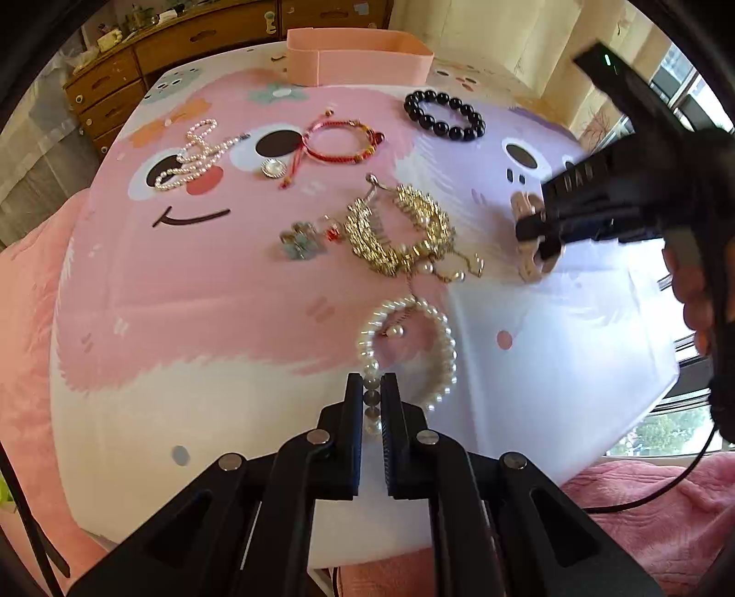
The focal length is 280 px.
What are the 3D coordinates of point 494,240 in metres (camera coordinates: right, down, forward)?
(0.095, -0.053, 0.191)

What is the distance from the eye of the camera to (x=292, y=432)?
0.138 meters

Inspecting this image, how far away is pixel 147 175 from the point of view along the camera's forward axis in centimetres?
18.2

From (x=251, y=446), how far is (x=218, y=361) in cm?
5.2

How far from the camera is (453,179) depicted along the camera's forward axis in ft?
0.679

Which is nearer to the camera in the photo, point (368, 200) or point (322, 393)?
point (322, 393)

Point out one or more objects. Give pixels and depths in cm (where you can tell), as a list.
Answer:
- pearl bracelet (414, 349)
- cloth (184, 322): 14.9 cm
- red bracelet (340, 143)
- gold comb (400, 230): 18.3 cm
- pink box (359, 58)
- pearl string (193, 156)

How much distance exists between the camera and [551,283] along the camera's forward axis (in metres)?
0.187

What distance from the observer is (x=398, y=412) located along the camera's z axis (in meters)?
0.090

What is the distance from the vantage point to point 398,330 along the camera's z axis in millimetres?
161

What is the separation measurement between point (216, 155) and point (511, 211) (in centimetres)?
25.5

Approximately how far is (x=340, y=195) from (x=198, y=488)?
188 mm

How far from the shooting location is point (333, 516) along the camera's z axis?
125 millimetres

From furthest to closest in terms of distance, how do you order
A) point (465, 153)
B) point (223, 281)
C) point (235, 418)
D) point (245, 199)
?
point (465, 153) → point (245, 199) → point (223, 281) → point (235, 418)

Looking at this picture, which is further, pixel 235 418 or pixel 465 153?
pixel 465 153

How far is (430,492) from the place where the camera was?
0.061 metres

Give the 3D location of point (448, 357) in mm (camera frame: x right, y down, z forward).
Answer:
(48, 26, 159)

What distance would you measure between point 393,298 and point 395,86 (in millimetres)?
274
